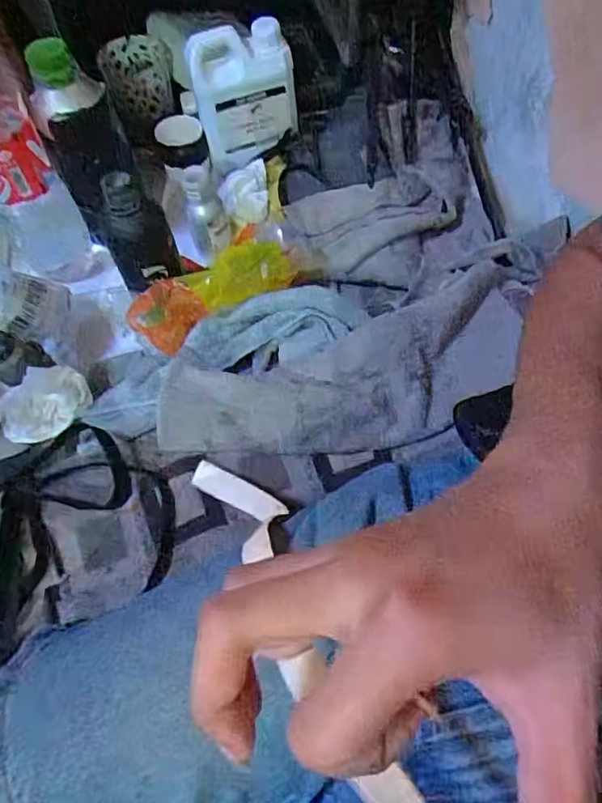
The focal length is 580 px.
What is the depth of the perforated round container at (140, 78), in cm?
80.2
